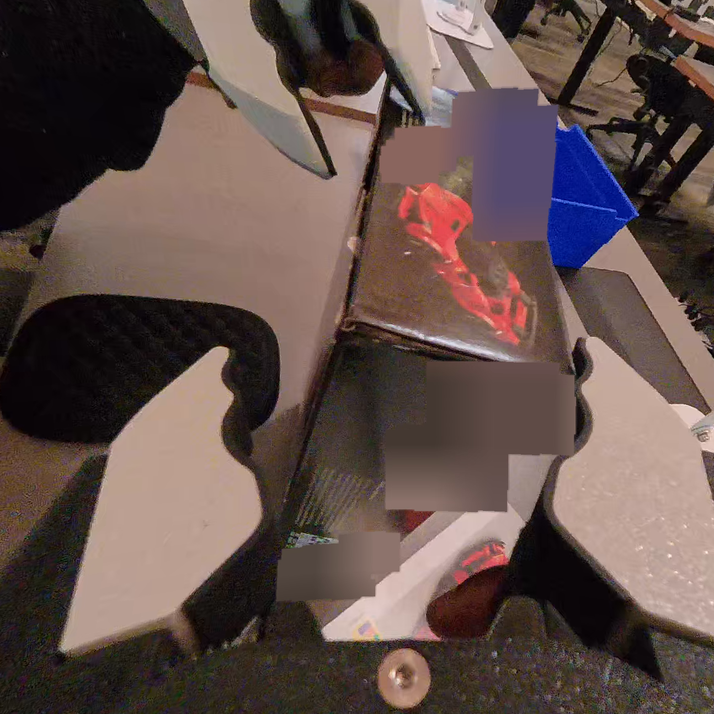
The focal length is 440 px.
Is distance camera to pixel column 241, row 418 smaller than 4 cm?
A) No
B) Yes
A)
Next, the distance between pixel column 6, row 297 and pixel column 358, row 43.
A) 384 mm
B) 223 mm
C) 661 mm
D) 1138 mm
A)
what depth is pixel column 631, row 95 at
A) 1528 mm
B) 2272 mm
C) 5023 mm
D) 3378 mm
D)
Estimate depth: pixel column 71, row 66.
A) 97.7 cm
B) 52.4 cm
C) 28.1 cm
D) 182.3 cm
C)
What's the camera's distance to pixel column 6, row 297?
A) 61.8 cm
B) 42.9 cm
B)
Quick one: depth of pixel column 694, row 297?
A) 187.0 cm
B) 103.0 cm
A)
